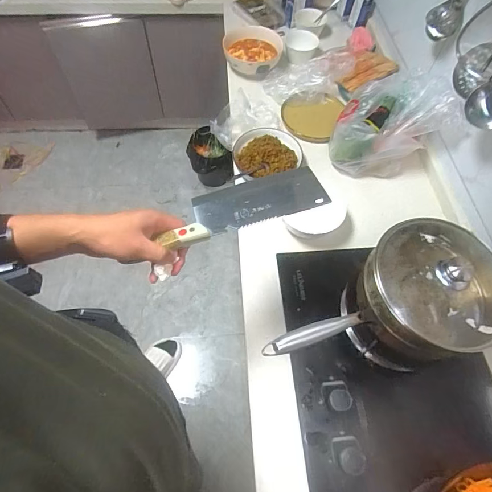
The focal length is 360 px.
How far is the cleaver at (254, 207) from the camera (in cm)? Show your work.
Endpoints: (157, 239), (324, 190)
Real span ≈ 27.0 cm
Apparent span = √((324 − 157)² + (239 − 190)²) = 174 px
Distance = focal length × real span / apparent span = 360 × 27.0 / 174 = 55.9 cm
